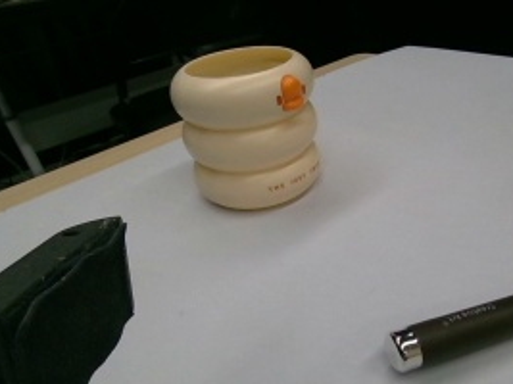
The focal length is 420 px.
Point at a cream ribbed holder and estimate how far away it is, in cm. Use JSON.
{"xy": [243, 89], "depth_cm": 26.1}
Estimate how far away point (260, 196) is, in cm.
30.3
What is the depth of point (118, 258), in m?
0.08
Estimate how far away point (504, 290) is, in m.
0.23
